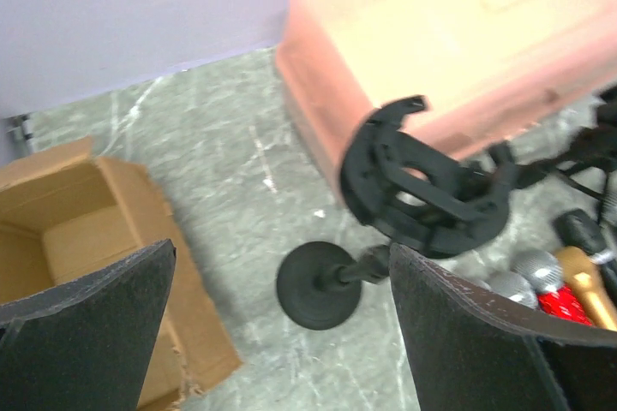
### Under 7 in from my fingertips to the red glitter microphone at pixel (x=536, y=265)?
no

